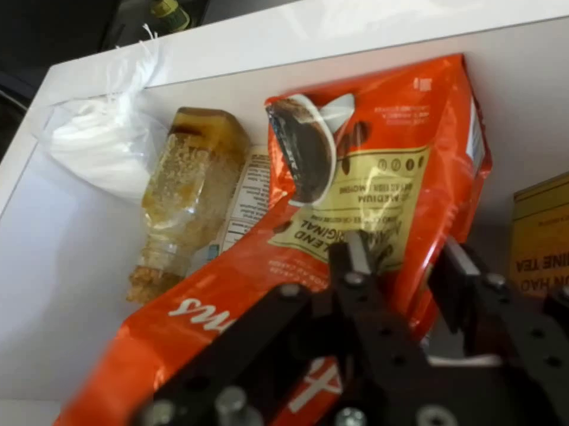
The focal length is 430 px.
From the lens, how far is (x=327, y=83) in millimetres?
217

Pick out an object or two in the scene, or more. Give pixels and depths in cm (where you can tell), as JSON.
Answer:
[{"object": "white bag", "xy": [105, 141], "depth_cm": 29.1}, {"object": "near-empty glass jar", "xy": [190, 189]}, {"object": "packet", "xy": [386, 130], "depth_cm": 18.0}]

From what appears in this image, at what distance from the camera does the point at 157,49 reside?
28.3cm

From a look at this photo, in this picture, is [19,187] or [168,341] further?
[19,187]

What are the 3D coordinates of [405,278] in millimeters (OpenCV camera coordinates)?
(43, 23, 152)

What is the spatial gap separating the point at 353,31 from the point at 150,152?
6.22 inches

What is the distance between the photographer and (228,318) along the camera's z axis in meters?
0.176

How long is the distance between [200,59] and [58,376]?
250 millimetres

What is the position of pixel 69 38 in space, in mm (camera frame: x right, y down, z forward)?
(-181, -147, 383)

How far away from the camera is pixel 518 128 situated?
205 mm

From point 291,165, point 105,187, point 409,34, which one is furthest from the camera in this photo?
point 105,187

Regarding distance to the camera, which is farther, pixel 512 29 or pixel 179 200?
pixel 179 200

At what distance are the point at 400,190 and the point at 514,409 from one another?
0.099 meters

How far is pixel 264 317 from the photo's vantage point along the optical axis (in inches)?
4.31

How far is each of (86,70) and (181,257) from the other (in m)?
0.164

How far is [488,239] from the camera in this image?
30.9cm

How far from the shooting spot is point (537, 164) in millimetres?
226

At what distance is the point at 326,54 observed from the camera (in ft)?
0.667
